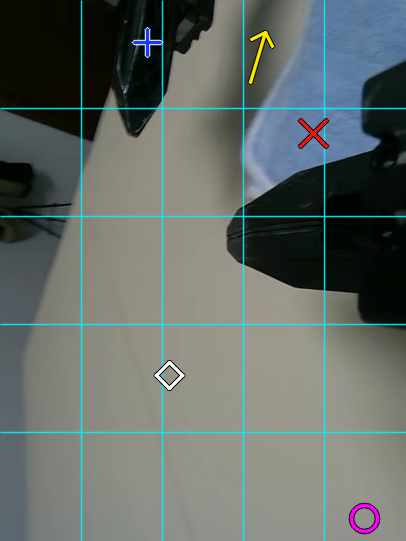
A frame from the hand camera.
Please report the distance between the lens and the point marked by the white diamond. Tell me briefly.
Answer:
0.364 m or so.
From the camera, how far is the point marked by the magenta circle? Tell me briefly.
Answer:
Maybe 0.183 m.
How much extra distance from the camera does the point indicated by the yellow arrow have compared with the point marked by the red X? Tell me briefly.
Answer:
I'd say 0.087 m.
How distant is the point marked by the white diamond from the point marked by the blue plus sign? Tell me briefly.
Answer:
Roughly 0.301 m.
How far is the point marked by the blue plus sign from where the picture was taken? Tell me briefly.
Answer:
0.196 m or so.
